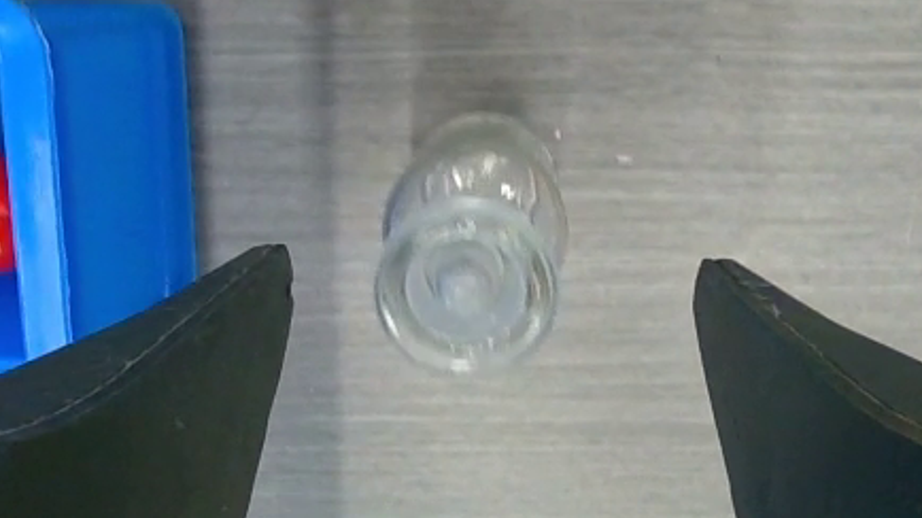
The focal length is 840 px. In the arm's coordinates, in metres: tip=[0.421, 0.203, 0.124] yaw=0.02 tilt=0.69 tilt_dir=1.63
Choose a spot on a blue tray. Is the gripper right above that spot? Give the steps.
Blue tray: pixel (73, 83)
Going straight down, the gripper lands at: (493, 249)
Offset right in the picture ≈ -0.092 m
Offset up in the picture ≈ 0.031 m
Picture right, in the arm's axes = (cos(yaw), sin(yaw)) = (cos(0.02), sin(0.02)) = (1.000, 0.020)
Picture up, in the arm's axes = (-sin(yaw), cos(yaw)) = (-0.020, 1.000)
Move = offset right × picture right + offset up × picture up = -0.092 × (1.000, 0.020) + 0.031 × (-0.020, 1.000) = (-0.093, 0.029) m
New position = tip + move = (0.421, 0.203) + (-0.093, 0.029) = (0.328, 0.232) m
Distance to move = √((-0.093)² + 0.029²) = 0.097 m
Lined up (within 0.02 m)? 0.097 ≥ 0.02, so no
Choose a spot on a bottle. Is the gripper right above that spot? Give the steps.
Bottle: pixel (474, 221)
Going straight down, the gripper lands at: (493, 249)
Offset right in the picture ≈ -0.004 m
Offset up in the picture ≈ 0.005 m
Picture right, in the arm's axes = (cos(yaw), sin(yaw)) = (cos(0.02), sin(0.02)) = (1.000, 0.020)
Picture up, in the arm's axes = (-sin(yaw), cos(yaw)) = (-0.020, 1.000)
Move = offset right × picture right + offset up × picture up = -0.004 × (1.000, 0.020) + 0.005 × (-0.020, 1.000) = (-0.004, 0.005) m
New position = tip + move = (0.421, 0.203) + (-0.004, 0.005) = (0.417, 0.208) m
Distance to move = √((-0.004)² + 0.005²) = 0.006 m
Lined up (within 0.02 m)? 0.006 < 0.02, so yes
